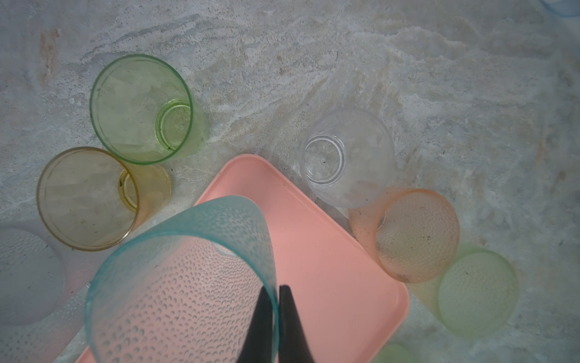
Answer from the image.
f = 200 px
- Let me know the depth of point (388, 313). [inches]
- 9.8 in
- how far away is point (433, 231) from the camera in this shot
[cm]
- 17.8 cm
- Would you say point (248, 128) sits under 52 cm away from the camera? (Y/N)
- Y
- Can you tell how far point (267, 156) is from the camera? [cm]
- 23.4 cm
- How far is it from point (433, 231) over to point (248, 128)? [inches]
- 8.0 in
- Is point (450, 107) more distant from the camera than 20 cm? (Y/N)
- Y
